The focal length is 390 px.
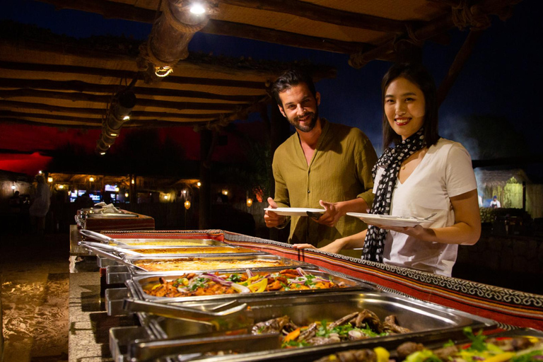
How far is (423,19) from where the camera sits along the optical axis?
405 cm

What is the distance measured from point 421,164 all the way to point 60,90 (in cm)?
660

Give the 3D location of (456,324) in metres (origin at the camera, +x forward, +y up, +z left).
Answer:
(1.02, -0.38, -0.49)

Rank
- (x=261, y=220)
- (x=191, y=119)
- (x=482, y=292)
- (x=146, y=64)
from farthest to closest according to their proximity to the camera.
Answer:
1. (x=261, y=220)
2. (x=191, y=119)
3. (x=146, y=64)
4. (x=482, y=292)

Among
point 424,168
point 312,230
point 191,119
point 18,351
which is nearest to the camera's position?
point 424,168

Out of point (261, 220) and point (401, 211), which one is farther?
point (261, 220)

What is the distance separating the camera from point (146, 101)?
7617 mm

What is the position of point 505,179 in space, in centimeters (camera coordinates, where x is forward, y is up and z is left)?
(2258, 6, -1365)

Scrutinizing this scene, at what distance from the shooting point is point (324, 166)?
2.73m

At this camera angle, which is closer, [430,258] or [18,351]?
[430,258]

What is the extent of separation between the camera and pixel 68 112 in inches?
324

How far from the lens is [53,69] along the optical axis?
5645 millimetres

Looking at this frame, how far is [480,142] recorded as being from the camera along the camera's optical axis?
27.8 m

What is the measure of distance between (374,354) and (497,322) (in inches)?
18.4

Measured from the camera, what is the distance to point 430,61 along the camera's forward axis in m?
30.6

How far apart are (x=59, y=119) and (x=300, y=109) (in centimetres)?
802

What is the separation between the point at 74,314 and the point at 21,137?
21.2m

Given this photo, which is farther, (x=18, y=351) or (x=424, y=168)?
(x=18, y=351)

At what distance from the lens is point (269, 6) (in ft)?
12.1

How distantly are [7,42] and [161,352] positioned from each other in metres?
5.26

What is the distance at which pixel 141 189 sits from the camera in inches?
941

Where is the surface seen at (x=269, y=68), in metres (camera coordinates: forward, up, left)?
(5.96, 1.72, 0.03)

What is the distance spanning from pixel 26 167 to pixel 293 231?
19.6 metres
